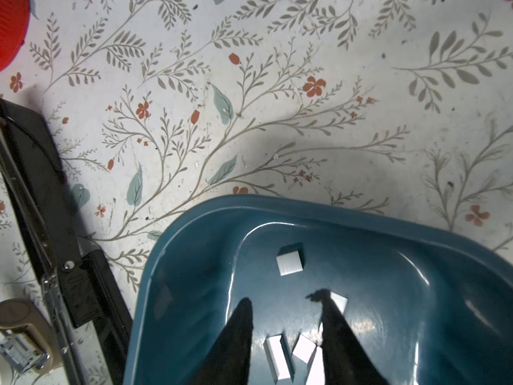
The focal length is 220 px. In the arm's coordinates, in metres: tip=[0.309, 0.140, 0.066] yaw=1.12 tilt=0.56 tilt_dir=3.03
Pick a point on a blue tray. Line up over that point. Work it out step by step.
Blue tray: pixel (449, 318)
Spot straight below the gripper: (301, 270)
Gap right in the picture ≈ 0.088 m
Gap up in the picture ≈ -0.019 m
Picture right, in the arm's axes = (cos(yaw), sin(yaw)) = (cos(1.12), sin(1.12)) = (0.436, 0.900)
Picture up, in the arm's axes = (-sin(yaw), cos(yaw)) = (-0.900, 0.436)
Move = gap right × picture right + gap up × picture up = 0.088 × (0.436, 0.900) + (-0.019) × (-0.900, 0.436) = (0.055, 0.071) m
New position = tip + move = (0.309, 0.140) + (0.055, 0.071) = (0.364, 0.211) m
Distance to move = √(0.055² + 0.071²) = 0.090 m
Lined up before moving (within 0.02 m)? 0.090 ≥ 0.02, so no
